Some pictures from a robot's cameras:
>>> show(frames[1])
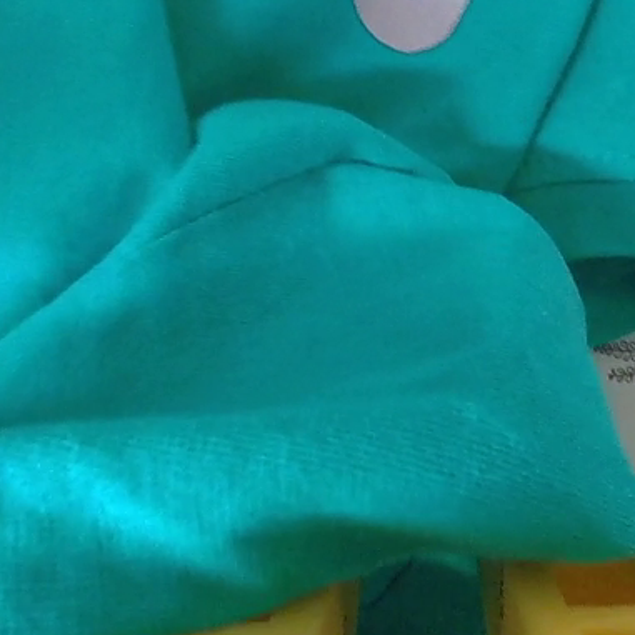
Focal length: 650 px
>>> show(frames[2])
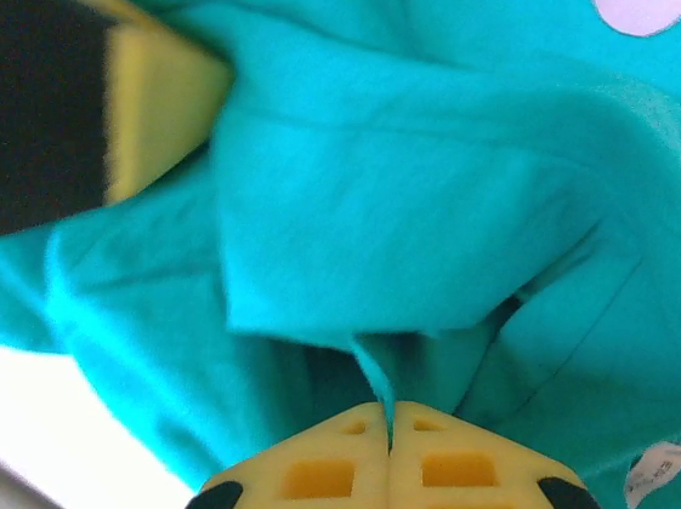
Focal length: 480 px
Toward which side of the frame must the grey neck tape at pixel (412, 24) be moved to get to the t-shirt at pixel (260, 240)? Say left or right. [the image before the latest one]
left
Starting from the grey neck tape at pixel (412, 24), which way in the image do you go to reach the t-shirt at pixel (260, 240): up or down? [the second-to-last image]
down
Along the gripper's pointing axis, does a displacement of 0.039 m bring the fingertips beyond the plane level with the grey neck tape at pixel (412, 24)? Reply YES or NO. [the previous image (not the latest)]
NO
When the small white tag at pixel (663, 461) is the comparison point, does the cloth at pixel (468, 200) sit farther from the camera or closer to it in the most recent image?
closer
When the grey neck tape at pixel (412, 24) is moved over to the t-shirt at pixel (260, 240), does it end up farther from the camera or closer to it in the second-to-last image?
closer
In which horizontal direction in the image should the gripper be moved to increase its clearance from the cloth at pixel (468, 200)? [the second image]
left
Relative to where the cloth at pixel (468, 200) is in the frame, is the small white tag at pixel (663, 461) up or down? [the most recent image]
down
